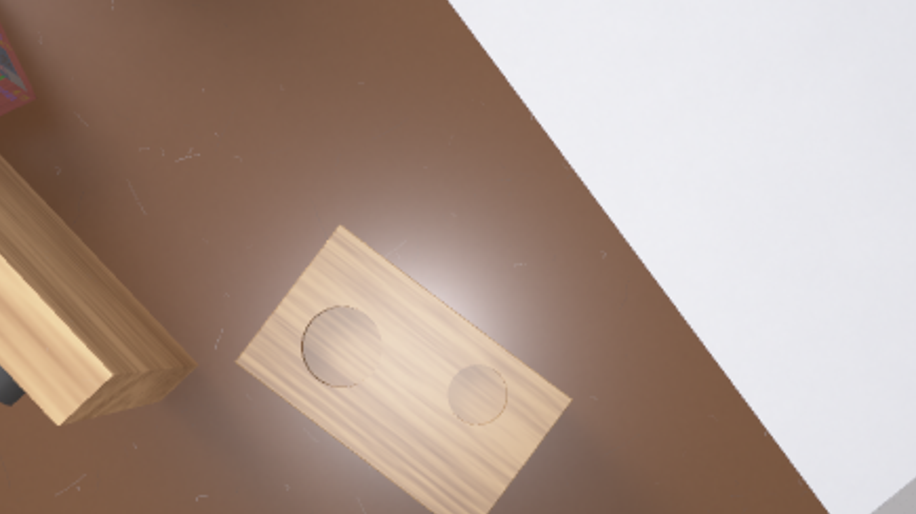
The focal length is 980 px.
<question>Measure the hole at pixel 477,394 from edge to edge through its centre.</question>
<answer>24 mm</answer>
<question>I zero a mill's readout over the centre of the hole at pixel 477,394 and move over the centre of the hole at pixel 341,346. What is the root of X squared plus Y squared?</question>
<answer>57 mm</answer>
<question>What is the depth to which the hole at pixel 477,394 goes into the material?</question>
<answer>4 mm</answer>
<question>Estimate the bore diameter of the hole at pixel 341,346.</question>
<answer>32 mm</answer>
